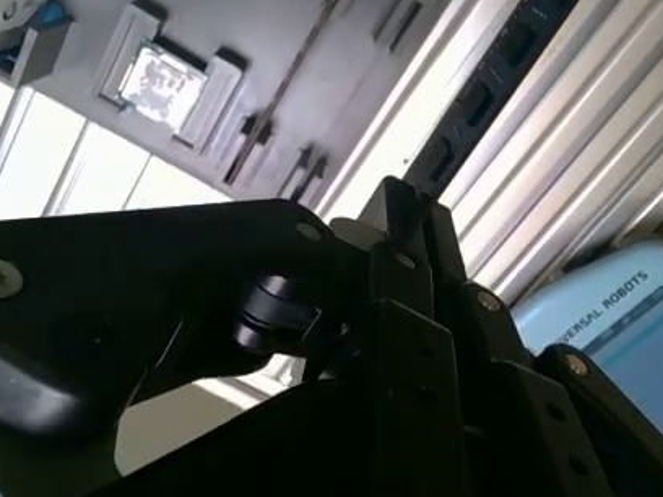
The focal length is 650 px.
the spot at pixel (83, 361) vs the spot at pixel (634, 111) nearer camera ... the spot at pixel (83, 361)
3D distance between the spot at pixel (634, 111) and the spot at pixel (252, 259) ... 31.7 cm
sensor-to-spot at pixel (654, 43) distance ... 33.0 cm
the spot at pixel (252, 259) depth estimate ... 10.0 cm
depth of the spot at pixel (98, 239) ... 8.9 cm
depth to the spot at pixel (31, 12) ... 31.9 cm
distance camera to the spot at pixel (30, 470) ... 6.8 cm
